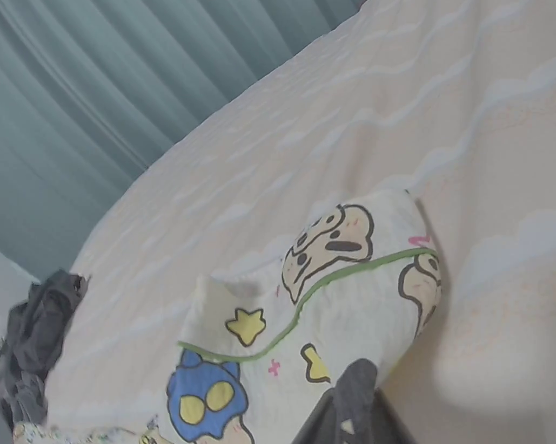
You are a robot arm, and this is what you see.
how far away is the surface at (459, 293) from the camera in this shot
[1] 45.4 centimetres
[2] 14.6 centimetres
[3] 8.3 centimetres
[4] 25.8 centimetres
3
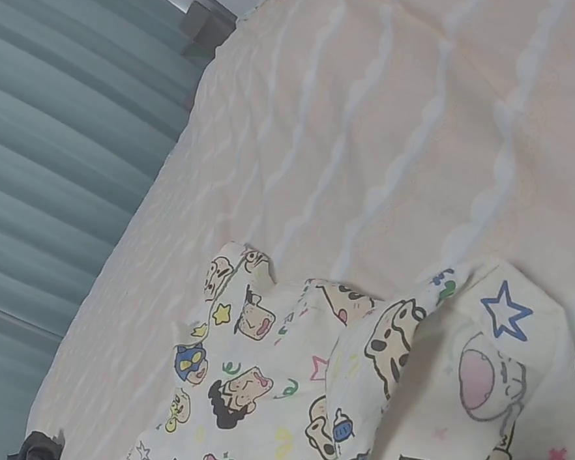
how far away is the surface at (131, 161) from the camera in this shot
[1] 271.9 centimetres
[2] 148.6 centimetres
2
